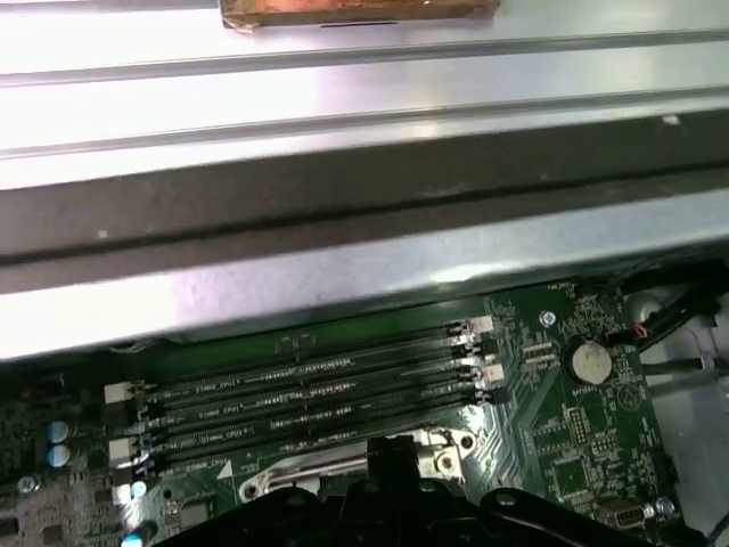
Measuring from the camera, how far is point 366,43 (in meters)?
0.249

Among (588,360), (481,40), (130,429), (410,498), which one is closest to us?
(410,498)

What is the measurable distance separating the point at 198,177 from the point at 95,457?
17.5 centimetres

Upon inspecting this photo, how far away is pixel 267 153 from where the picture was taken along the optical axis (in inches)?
9.13

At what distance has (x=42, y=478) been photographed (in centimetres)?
17.4

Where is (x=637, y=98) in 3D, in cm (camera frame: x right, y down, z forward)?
(16.5, -10.8, 26.8)

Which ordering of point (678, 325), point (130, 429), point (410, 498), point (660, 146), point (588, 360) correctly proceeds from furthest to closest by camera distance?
point (678, 325) → point (588, 360) → point (130, 429) → point (410, 498) → point (660, 146)

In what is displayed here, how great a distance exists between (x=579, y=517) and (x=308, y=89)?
0.223m

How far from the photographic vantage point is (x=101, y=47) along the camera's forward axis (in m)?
0.227

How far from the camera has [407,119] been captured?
0.245 meters

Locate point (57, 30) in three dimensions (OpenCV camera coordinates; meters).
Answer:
(-0.153, -0.125, 0.225)

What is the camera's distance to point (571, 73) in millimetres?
264

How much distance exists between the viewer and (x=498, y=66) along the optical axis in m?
0.258

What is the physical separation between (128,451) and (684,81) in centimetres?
35.5

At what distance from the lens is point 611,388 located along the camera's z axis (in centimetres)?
21.4

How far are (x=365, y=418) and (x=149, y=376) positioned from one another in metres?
0.091

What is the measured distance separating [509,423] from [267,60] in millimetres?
219

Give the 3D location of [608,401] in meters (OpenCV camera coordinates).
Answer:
(0.117, 0.059, 0.213)

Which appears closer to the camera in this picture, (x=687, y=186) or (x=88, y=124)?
(x=687, y=186)

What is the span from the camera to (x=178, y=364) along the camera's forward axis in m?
0.188

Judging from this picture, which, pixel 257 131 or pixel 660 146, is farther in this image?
pixel 257 131

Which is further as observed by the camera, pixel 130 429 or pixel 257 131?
pixel 257 131

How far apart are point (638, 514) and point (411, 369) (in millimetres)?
115
